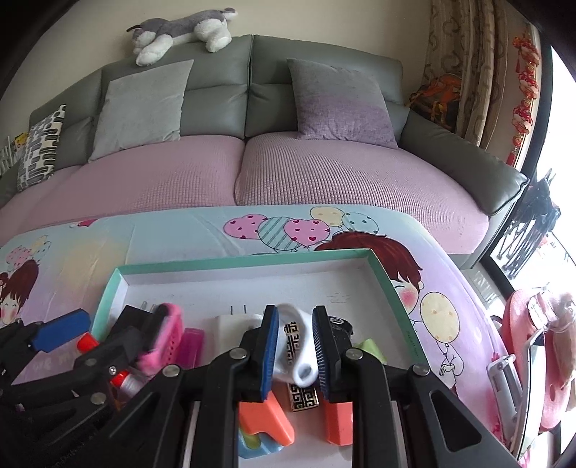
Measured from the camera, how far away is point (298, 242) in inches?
11.10

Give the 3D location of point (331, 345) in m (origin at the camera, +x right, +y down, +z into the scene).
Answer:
(0.016, 0.037, 0.084)

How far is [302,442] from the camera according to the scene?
0.400 feet

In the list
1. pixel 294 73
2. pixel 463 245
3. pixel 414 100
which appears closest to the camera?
pixel 463 245

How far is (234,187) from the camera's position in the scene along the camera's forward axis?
0.467 m

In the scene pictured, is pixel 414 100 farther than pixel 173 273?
Yes

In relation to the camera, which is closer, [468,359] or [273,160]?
[468,359]

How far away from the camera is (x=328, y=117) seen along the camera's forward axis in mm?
647

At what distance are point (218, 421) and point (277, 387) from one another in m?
0.112

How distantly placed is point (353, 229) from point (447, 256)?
169 millimetres

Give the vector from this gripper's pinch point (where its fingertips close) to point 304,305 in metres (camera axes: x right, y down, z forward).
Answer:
(0.011, 0.014, 0.083)

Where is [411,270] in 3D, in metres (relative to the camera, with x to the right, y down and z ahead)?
(0.152, 0.021, 0.254)

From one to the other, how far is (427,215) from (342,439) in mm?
502

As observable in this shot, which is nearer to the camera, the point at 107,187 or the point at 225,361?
the point at 225,361

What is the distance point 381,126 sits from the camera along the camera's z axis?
700mm

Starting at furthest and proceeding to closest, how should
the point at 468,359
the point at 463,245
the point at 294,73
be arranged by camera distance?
the point at 294,73, the point at 463,245, the point at 468,359

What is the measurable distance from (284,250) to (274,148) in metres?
0.436

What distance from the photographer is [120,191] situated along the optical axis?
1.223ft

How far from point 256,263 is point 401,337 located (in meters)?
0.161

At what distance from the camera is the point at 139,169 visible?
44.5 centimetres

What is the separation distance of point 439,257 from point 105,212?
60.4 centimetres

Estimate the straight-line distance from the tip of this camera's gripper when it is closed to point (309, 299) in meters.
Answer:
0.091

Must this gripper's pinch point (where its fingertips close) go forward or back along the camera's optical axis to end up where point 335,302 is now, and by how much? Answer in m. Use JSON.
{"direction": "forward", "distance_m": 0.088}

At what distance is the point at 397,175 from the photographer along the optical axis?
0.513 meters

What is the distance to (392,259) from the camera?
268 millimetres

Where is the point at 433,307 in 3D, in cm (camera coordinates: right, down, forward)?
(16.2, 6.1, 21.1)

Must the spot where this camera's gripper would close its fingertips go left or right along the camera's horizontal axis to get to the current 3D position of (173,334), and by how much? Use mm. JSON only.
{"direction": "left", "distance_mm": 89}
